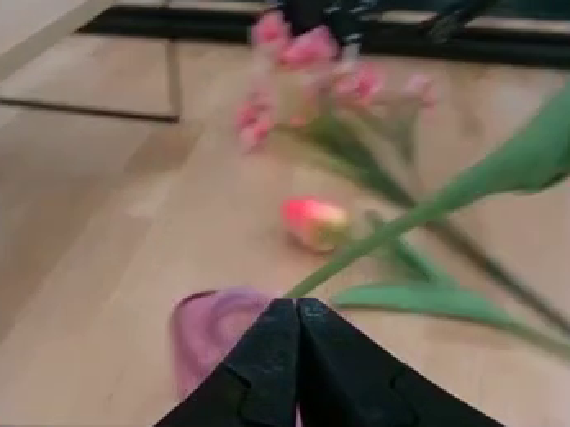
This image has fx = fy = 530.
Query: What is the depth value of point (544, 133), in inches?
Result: 4.0 inches.
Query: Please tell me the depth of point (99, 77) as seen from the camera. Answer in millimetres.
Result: 574 millimetres.
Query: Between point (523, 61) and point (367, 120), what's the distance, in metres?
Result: 0.243 metres.
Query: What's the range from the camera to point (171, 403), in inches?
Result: 10.3 inches.
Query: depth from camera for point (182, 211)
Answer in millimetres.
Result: 391 millimetres.
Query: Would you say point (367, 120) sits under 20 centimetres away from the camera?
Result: No.
